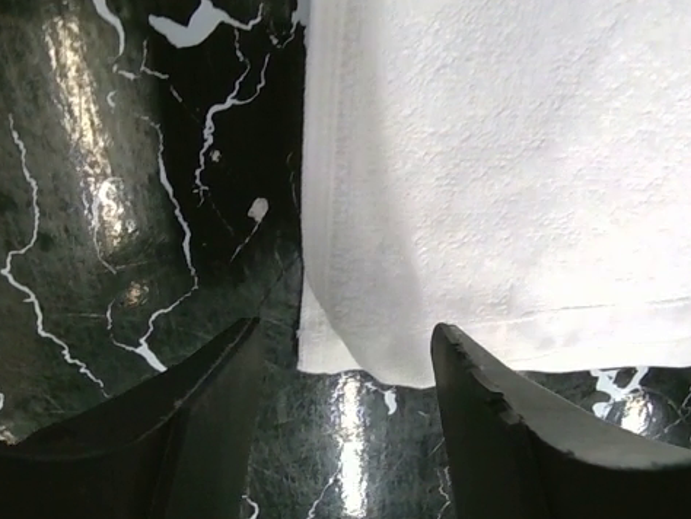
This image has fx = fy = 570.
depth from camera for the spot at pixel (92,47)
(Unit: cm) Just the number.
12.8
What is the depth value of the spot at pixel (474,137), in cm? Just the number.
15.6
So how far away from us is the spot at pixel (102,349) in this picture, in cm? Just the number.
16.5
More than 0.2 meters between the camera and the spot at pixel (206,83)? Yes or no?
no
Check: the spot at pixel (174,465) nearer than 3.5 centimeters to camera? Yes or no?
no
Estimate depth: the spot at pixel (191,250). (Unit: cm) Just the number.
15.6
